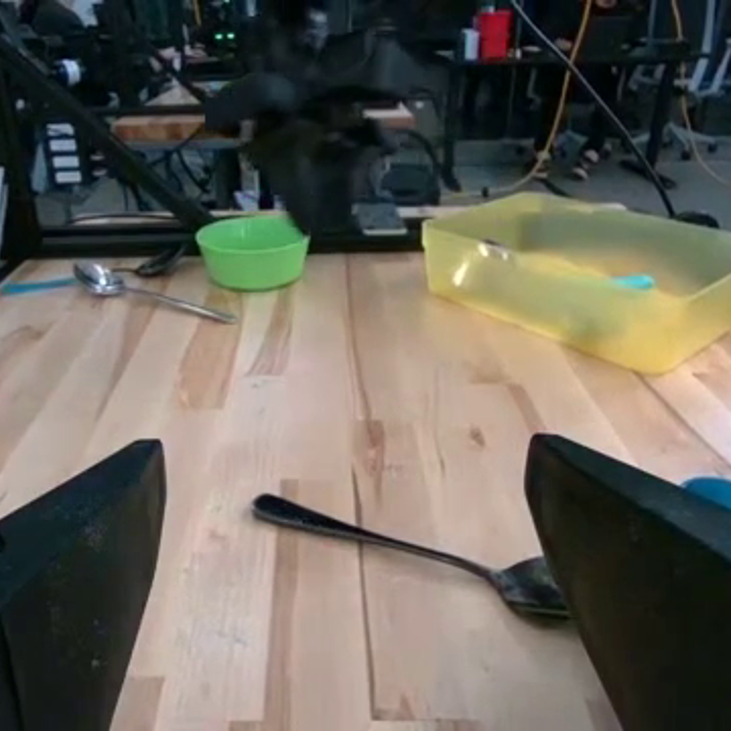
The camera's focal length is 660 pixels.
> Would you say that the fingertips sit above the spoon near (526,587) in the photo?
Yes.
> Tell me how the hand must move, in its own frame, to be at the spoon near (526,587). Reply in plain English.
Using the gripper's own axes, the move from the fingertips to the spoon near (526,587) is 99 mm to the right, 157 mm down and 162 mm forward.
